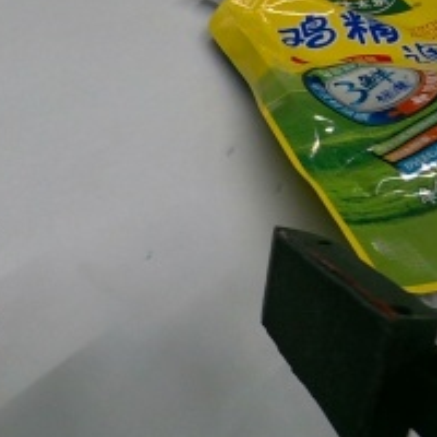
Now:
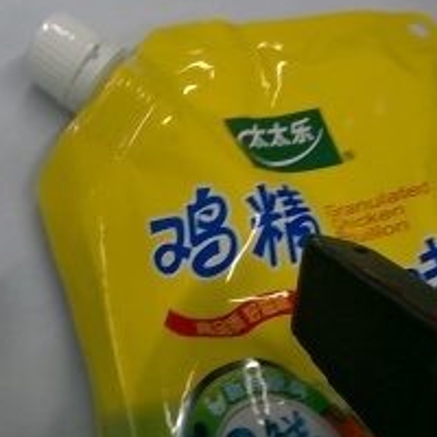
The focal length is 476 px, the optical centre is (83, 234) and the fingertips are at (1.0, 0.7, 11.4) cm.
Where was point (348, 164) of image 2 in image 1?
[417, 9]
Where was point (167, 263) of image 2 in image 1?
[290, 43]
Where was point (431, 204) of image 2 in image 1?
out of view
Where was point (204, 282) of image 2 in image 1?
[315, 50]
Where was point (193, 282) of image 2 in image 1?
[308, 50]
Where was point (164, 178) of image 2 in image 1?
[284, 12]
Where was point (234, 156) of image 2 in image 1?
[331, 5]
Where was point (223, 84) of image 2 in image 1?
out of view
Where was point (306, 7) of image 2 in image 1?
out of view
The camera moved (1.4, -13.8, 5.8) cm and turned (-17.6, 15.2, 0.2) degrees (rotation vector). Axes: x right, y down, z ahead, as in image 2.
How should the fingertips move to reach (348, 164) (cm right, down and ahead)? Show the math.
Match in image 1: (417, 9)
Lens distortion: small
With the camera's turn undone = (417, 9) rotated by (17.6, -15.2, -0.2) degrees = (300, -153)
Parallax in y = -153 - 164 = -317 px
Pixels from centre = -153 - 234 = -387 px
Depth = (focal length * move down - pixels from centre * move ahead) / parallax = (476 * (-13.8) - (-387) * 5.8) / (-317) = (-6568.8 - (-2244.6)) / (-317) = -4324.2 / (-317) = 13.6 cm
Right of the camera = (x - centre x) * depth / focal length = (348 - 83) * 13.6 / 476 = 7.6 cm
Down from the camera = (y - centre y) * depth / focal length = (164 - 234) * 13.6 / 476 = -2.0 cm
Offset = (right, down, depth) - fingertips = (7.6, -2.0, 13.6) - (1.0, 0.7, 11.4) = (6.6, -2.7, 2.2) cm
Would closing now pinch that exact spot? no
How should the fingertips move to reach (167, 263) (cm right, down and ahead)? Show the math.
Match in image 1: (290, 43)
Lens distortion: small
With the camera's turn undone = (290, 43) rotated by (17.6, -15.2, -0.2) degrees = (175, -132)
Parallax in y = -132 - 263 = -395 px
Pixels from centre = -132 - 234 = -366 px
Depth = (focal length * move down - pixels from centre * move ahead) / parallax = (476 * (-13.8) - (-366) * 5.8) / (-395) = (-6568.8 - (-2122.8)) / (-395) = -4446 / (-395) = 11.3 cm
Right of the camera = (x - centre x) * depth / focal length = (167 - 83) * 11.3 / 476 = 2.0 cm
Down from the camera = (y - centre y) * depth / focal length = (263 - 234) * 11.3 / 476 = 0.7 cm
Offset = (right, down, depth) - fingertips = (2.0, 0.7, 11.3) - (1.0, 0.7, 11.4) = (1.0, 0.0, -0.1) cm
Would closing now pinch that exact spot? yes
